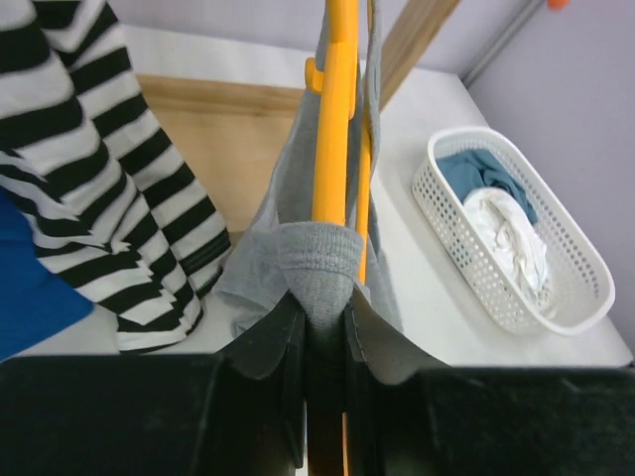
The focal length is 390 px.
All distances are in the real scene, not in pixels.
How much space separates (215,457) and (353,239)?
8.3 centimetres

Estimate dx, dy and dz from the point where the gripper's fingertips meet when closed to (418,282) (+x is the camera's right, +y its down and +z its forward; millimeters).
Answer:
(138, 44, 413)

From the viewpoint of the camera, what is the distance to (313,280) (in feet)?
0.368

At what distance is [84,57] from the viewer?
0.304 m

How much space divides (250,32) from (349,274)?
68.2cm

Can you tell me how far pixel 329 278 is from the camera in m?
0.112

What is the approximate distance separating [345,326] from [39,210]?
252 mm

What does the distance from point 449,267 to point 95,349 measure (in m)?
0.481

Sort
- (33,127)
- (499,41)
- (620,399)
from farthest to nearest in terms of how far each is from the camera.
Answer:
(499,41) → (33,127) → (620,399)

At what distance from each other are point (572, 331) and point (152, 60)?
70.5 centimetres

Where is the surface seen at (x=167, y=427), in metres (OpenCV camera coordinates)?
(-0.012, 0.015, 0.031)

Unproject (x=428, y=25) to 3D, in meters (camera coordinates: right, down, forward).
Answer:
(0.103, -0.208, 0.374)

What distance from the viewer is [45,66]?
18.2 centimetres

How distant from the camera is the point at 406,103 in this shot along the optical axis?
2.575ft

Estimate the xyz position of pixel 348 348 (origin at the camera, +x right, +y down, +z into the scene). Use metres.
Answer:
(0.006, 0.025, 0.088)

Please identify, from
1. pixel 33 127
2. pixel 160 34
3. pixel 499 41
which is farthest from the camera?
pixel 499 41

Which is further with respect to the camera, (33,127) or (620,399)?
(33,127)

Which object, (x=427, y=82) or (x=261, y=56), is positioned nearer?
(x=261, y=56)

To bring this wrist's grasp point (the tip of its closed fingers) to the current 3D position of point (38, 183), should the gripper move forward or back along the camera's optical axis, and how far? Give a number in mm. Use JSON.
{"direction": "forward", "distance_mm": 81}

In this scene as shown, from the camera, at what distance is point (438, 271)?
589mm

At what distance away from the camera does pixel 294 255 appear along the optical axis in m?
0.115

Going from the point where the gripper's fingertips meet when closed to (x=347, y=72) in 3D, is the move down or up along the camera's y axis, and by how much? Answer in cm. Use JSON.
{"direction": "up", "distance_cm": 7.7}

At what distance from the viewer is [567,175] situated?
2.585 ft

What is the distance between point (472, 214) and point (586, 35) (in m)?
0.444

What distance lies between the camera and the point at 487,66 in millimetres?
918

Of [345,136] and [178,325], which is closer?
[345,136]

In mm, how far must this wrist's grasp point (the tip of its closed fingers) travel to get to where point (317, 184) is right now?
45
